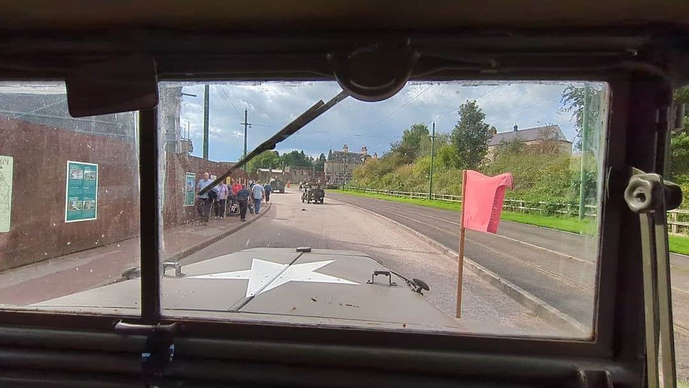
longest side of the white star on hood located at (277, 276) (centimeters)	50
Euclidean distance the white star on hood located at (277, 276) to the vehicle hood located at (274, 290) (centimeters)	11
